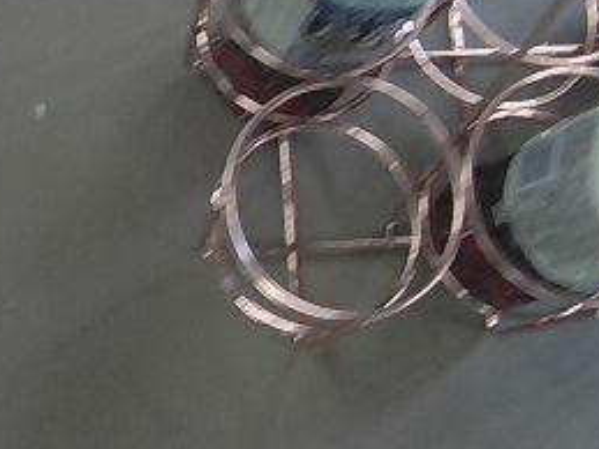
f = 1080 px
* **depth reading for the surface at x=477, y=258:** 44 cm
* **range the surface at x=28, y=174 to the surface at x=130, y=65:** 7 cm
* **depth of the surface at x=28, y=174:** 48 cm
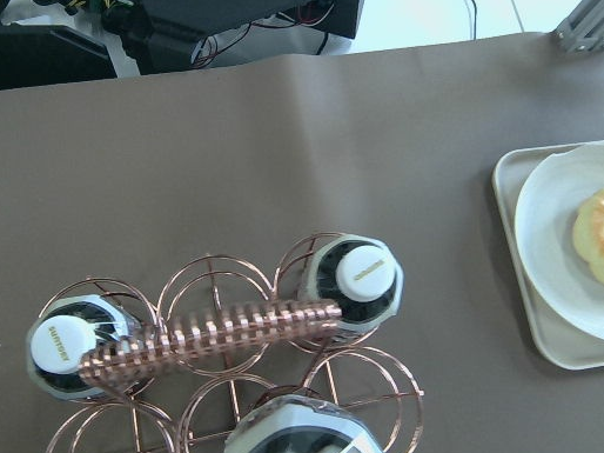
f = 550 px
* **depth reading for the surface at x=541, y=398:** 52 cm
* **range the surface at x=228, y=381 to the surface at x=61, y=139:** 29 cm
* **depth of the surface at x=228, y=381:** 49 cm
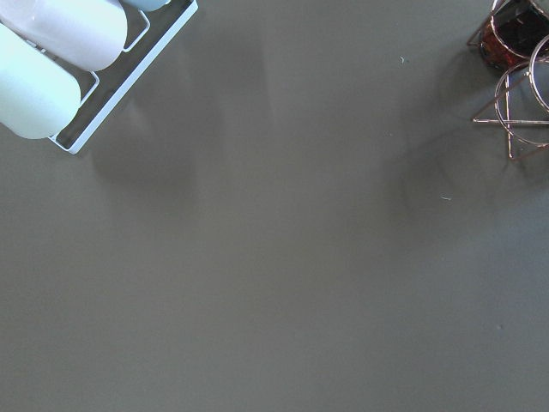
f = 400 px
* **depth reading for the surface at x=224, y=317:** 41 cm
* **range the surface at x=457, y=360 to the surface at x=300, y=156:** 26 cm
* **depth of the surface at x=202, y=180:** 44 cm
